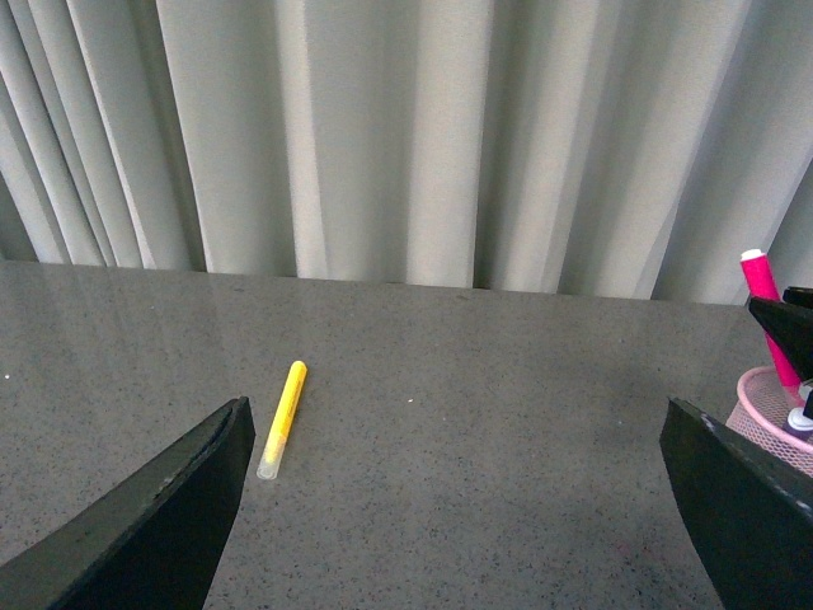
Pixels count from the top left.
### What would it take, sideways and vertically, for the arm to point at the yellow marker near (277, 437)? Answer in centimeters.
11.4 centimeters to the left and 22.8 centimeters down

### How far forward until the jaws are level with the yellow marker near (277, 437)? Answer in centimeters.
23.2 centimeters

